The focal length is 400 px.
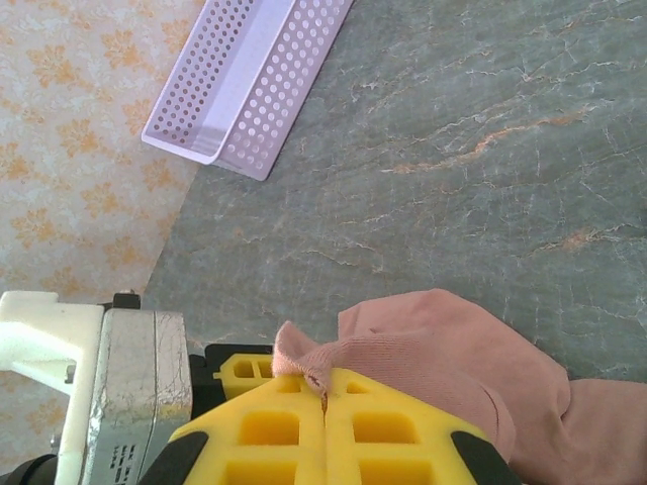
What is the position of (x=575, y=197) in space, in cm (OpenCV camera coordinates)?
(17.7, -3.0, 28.0)

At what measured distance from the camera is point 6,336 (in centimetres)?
11.6

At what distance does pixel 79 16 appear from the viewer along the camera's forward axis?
529 millimetres

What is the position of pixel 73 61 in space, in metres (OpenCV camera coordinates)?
(-0.349, -0.244, 0.537)

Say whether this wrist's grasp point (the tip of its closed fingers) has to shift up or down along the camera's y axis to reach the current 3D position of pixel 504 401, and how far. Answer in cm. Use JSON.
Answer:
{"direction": "down", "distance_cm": 5.8}

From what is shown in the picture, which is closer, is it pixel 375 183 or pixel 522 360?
pixel 522 360

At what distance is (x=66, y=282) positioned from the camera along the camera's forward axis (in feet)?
1.960

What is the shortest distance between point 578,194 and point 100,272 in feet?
2.137

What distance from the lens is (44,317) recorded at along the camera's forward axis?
120 mm

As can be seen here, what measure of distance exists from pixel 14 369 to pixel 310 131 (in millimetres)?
413

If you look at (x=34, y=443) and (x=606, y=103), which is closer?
(x=606, y=103)

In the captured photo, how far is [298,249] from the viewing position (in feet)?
1.434

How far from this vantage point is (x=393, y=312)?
0.292 m

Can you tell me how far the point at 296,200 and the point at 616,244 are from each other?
31.0cm

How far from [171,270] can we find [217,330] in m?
0.162

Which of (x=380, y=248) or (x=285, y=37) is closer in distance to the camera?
(x=380, y=248)

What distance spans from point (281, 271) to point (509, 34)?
322mm

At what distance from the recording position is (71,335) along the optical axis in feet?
0.383

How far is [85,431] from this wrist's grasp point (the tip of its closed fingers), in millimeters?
61

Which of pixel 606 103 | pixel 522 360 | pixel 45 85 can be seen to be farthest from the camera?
pixel 45 85

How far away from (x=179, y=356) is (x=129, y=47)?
61.7cm

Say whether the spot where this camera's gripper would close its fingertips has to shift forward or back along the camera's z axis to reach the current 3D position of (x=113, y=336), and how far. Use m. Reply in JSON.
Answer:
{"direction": "forward", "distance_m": 0.019}

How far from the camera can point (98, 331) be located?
119 mm

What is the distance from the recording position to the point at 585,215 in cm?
27.3

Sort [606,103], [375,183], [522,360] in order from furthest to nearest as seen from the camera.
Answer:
[375,183] → [606,103] → [522,360]

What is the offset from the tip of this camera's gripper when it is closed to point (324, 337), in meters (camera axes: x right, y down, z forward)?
(-0.004, 0.060, 0.286)

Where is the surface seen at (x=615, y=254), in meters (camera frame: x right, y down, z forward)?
(0.187, 0.010, 0.255)
